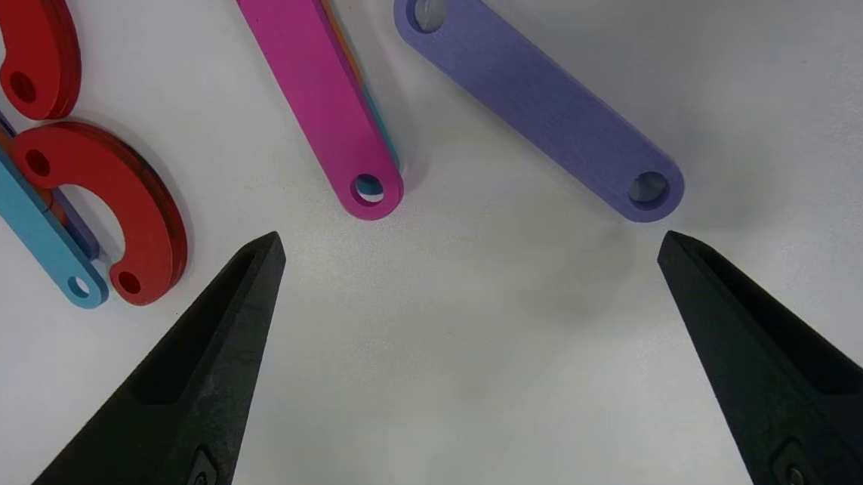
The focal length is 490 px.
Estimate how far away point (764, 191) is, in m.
0.122
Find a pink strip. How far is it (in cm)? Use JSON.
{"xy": [322, 99], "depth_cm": 13.0}
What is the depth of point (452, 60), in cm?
12.3
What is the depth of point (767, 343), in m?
0.083
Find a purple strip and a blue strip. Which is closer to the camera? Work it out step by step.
Purple strip: at (540, 106), depth ~ 12.3 cm
Blue strip: at (23, 219), depth ~ 17.7 cm
Compare the depths: 12.3 < 17.7
Answer: purple strip
